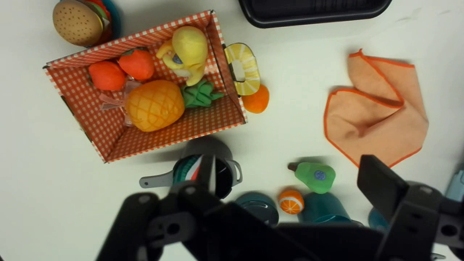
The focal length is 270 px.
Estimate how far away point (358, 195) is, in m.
0.64
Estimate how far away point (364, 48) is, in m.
0.48
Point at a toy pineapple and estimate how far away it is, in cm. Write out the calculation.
Position in the image: (156, 104)
Endpoints: (128, 116), (181, 94)
Span in pixels = √((181 − 128)² + (116 − 94)²) = 57 px
Actual span ≈ 9.3 cm
Distance = focal length × actual span / span in pixels = 270 × 9.3 / 57 = 44.1 cm
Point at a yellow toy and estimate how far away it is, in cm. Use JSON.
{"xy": [190, 47], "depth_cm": 35.9}
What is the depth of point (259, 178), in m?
0.61
